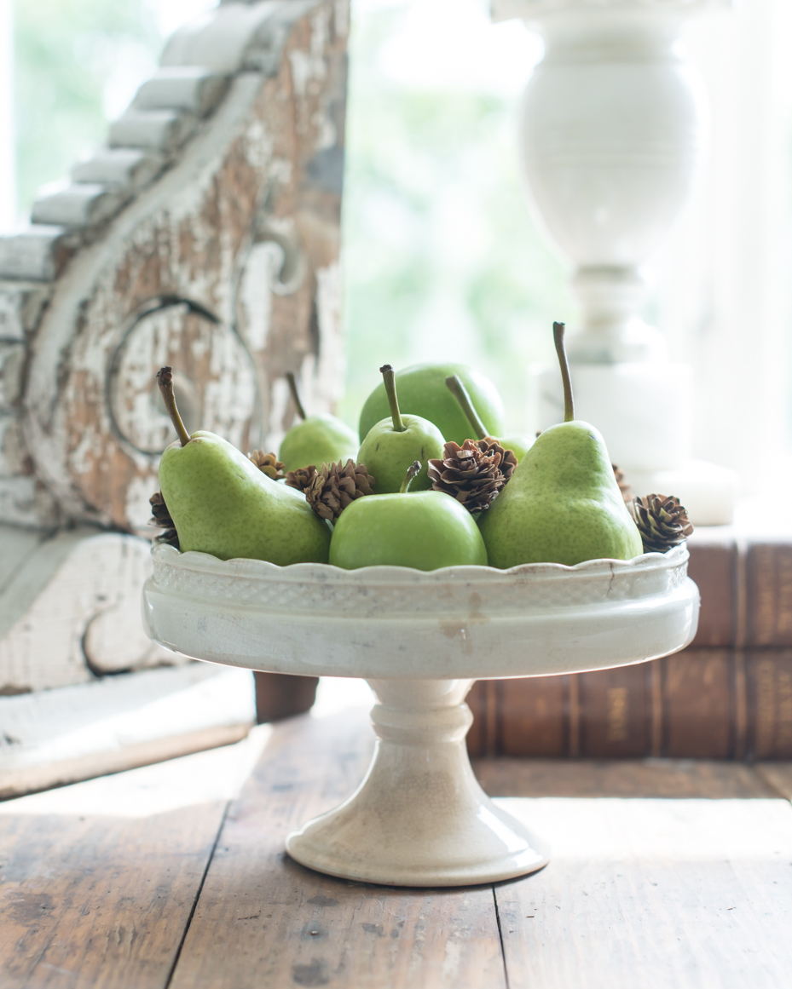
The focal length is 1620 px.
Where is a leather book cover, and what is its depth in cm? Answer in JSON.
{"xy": [717, 585], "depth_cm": 104.3}
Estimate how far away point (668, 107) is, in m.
1.103
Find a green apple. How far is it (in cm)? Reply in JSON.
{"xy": [407, 532], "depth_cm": 72.9}
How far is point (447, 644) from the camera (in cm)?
72.2
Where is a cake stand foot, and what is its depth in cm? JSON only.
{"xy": [419, 804], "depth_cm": 83.6}
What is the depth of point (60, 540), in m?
1.046
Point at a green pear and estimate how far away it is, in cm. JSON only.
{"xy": [560, 498], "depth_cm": 76.0}
